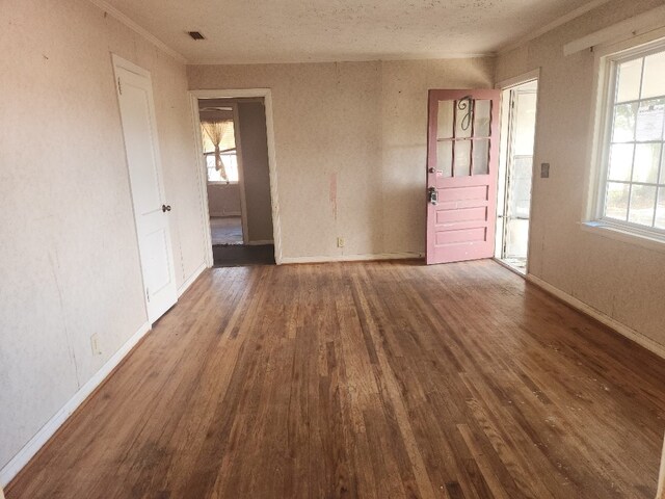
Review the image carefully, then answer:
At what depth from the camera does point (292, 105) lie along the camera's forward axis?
4.97 metres

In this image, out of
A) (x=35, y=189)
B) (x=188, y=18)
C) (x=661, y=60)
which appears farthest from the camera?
(x=188, y=18)

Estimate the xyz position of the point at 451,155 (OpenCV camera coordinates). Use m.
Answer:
(1.40, -1.11, 4.94)

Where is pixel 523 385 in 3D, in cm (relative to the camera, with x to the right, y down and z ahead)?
(111, 79, 244)

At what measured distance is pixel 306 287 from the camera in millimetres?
4426

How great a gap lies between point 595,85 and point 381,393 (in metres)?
2.82

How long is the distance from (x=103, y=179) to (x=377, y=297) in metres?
2.50

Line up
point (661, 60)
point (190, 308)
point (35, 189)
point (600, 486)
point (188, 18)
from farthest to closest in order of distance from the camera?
point (190, 308) → point (188, 18) → point (661, 60) → point (35, 189) → point (600, 486)

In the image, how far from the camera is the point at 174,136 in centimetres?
431

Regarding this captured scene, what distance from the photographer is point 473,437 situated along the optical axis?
2.02 metres

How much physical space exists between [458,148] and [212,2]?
311 centimetres

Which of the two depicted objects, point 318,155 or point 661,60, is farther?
point 318,155

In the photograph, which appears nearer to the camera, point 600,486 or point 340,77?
point 600,486

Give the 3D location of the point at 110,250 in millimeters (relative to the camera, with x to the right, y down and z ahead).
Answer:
(-1522, 4, 2871)

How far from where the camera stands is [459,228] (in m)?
5.02

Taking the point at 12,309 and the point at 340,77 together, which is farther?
the point at 340,77

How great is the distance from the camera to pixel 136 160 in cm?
335

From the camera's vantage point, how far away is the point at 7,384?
184 centimetres

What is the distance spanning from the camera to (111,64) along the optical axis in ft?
9.89

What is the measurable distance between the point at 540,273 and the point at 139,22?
4.21 meters

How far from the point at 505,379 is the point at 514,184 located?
3.65 m

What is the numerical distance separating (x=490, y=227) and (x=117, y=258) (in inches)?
160

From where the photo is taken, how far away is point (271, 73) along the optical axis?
16.0 feet
